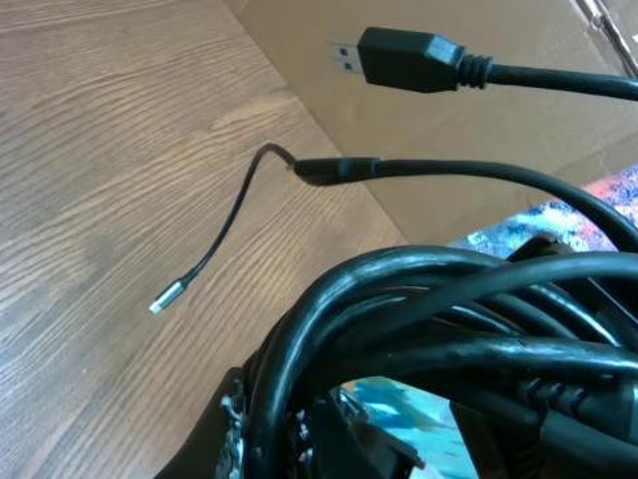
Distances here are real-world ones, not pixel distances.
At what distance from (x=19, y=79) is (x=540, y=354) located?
0.562 m

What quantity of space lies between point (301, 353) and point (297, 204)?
625 mm

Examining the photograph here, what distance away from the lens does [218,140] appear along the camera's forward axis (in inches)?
25.06

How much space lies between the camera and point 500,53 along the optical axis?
66.9 centimetres

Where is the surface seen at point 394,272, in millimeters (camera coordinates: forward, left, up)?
(102, -17, -8)

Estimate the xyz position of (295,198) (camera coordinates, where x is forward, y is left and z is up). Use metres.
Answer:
(0.708, 0.040, 0.066)

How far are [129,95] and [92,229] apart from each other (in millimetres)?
210

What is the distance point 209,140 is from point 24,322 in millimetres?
353

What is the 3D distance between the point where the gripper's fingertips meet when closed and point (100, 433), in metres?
0.372

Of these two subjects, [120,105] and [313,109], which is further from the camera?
[313,109]

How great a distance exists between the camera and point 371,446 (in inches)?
15.73

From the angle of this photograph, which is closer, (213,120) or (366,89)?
(213,120)

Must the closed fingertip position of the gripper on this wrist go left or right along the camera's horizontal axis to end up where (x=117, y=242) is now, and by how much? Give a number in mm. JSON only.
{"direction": "left", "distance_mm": 215}

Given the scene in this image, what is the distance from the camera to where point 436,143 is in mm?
777

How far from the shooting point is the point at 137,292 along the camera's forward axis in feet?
1.497

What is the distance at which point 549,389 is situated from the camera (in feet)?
0.335

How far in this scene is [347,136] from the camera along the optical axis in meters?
0.834

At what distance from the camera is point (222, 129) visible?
0.651 meters

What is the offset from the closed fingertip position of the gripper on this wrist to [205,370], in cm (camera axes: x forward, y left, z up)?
(38.2, 12.0, -11.4)

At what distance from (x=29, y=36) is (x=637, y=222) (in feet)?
3.029

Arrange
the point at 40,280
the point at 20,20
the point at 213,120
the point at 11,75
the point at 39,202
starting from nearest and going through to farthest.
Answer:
the point at 40,280 → the point at 39,202 → the point at 11,75 → the point at 20,20 → the point at 213,120

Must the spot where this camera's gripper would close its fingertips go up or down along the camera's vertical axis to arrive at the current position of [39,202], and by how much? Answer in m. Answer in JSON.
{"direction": "up", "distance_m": 0.071}

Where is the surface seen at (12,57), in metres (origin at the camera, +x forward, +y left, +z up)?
(0.456, 0.346, 0.205)

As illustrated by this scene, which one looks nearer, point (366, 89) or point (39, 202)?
point (39, 202)

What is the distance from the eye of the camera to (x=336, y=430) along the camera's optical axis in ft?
0.220

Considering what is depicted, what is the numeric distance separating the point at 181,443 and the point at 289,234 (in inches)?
13.05

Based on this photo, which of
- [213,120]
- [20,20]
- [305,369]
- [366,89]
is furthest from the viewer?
[366,89]
